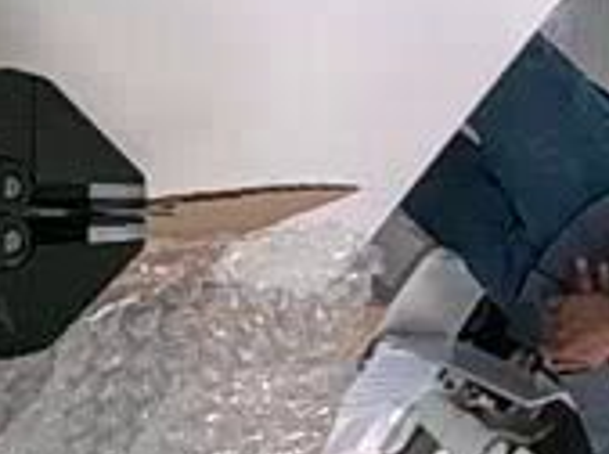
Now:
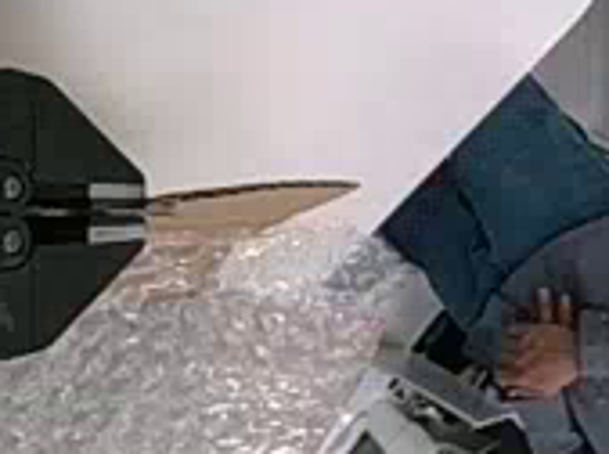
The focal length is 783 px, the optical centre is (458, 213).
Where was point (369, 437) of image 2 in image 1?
[423, 431]
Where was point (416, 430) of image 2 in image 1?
[469, 419]
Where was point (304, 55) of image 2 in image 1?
[291, 23]
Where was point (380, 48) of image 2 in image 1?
[372, 12]
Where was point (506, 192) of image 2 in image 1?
[532, 167]
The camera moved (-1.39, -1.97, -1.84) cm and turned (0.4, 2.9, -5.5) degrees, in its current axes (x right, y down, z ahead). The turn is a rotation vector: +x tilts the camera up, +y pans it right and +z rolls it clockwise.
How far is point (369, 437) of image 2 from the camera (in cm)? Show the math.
In image 1: (423, 431)
Lens distortion: small
Corrected for the turn = (423, 431) rotated by (-0.4, -2.9, 5.5) degrees = (362, 432)
Disparity in x = 362 - 369 = -7 px, too small to triangulate
Depth ≈ 164.8 cm
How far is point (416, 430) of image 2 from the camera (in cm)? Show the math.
In image 1: (469, 419)
Lens distortion: small
Corrected for the turn = (469, 419) rotated by (-0.4, -2.9, 5.5) degrees = (409, 423)
Disparity in x = 409 - 416 = -7 px, too small to triangulate
Depth ≈ 157.2 cm
